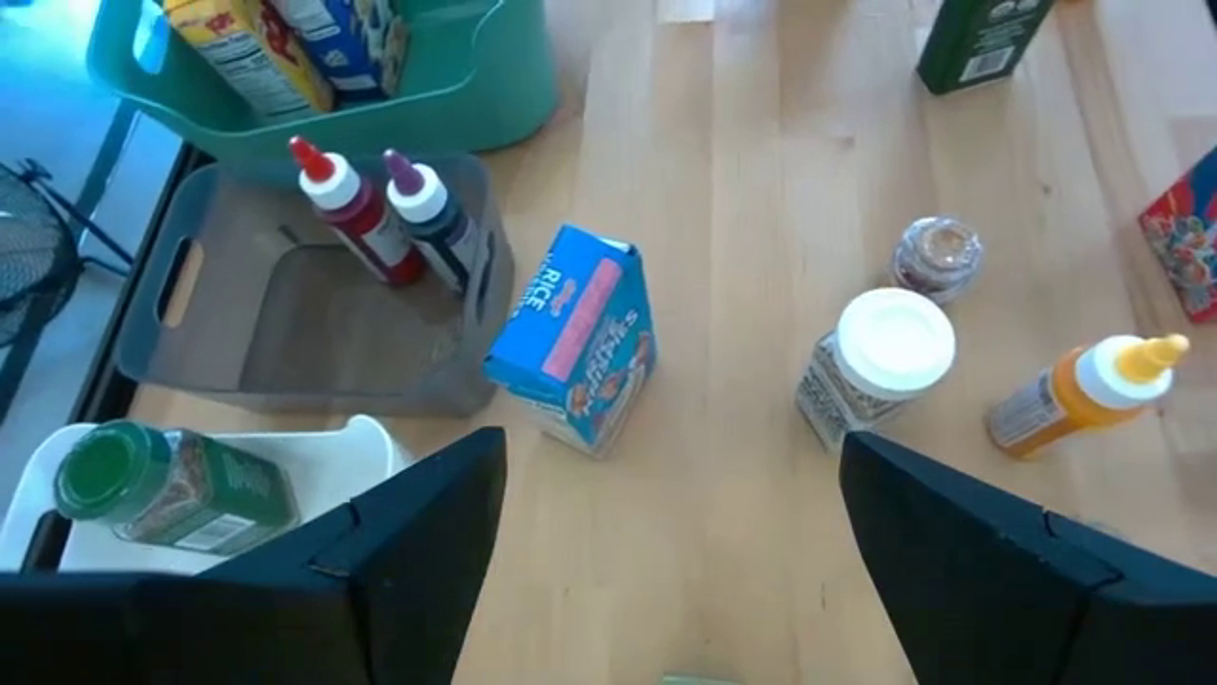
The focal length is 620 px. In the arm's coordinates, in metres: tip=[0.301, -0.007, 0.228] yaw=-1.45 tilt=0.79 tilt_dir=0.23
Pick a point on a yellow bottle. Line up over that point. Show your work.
Yellow bottle: at (1084, 389)
Where the gripper would land: (688, 576)
Gap right in the picture ≈ 0.168 m
Gap up in the picture ≈ 0.062 m
Picture right, in the arm's axes = (cos(yaw), sin(yaw)) = (cos(-1.45), sin(-1.45)) = (0.121, -0.993)
Picture up, in the arm's axes = (-sin(yaw), cos(yaw)) = (0.993, 0.121)
Move = gap right · picture right + gap up · picture up = 0.168 · (0.121, -0.993) + 0.062 · (0.993, 0.121) = (0.082, -0.159) m
New position = tip + move = (0.301, -0.007) + (0.082, -0.159) = (0.383, -0.166) m
Distance to move = √(0.082² + (-0.159)²) = 0.179 m
Lined up already (within 0.02 m)? 0.179 ≥ 0.02, so no
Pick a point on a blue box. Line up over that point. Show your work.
Blue box: at (573, 343)
Where the gripper would land: (688, 576)
Gap right in the picture ≈ -0.039 m
Gap up in the picture ≈ 0.077 m
Picture right, in the arm's axes = (cos(yaw), sin(yaw)) = (cos(-1.45), sin(-1.45)) = (0.121, -0.993)
Picture up, in the arm's axes = (-sin(yaw), cos(yaw)) = (0.993, 0.121)
Move = gap right · picture right + gap up · picture up = -0.039 · (0.121, -0.993) + 0.077 · (0.993, 0.121) = (0.072, 0.048) m
New position = tip + move = (0.301, -0.007) + (0.072, 0.048) = (0.373, 0.041) m
Distance to move = √(0.072² + 0.048²) = 0.087 m
Lined up already (within 0.02 m)? 0.087 ≥ 0.02, so no
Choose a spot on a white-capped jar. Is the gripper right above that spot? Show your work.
White-capped jar: at (885, 362)
Where the gripper would land: (688, 576)
Gap right in the picture ≈ 0.083 m
Gap up in the picture ≈ 0.069 m
Picture right, in the arm's axes = (cos(yaw), sin(yaw)) = (cos(-1.45), sin(-1.45)) = (0.121, -0.993)
Picture up, in the arm's axes = (-sin(yaw), cos(yaw)) = (0.993, 0.121)
Move = gap right · picture right + gap up · picture up = 0.083 · (0.121, -0.993) + 0.069 · (0.993, 0.121) = (0.079, -0.074) m
New position = tip + move = (0.301, -0.007) + (0.079, -0.074) = (0.380, -0.081) m
Distance to move = √(0.079² + (-0.074)²) = 0.108 m
Lined up (within 0.02 m)? 0.108 ≥ 0.02, so no
